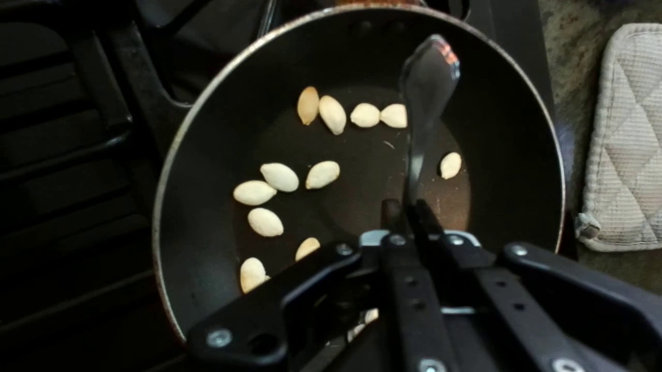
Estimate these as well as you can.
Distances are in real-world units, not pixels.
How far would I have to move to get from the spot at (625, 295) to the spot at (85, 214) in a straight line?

23.5 cm.

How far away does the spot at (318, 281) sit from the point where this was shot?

10.5 cm.

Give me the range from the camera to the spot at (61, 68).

19.5 cm.

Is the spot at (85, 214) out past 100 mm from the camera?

Yes.

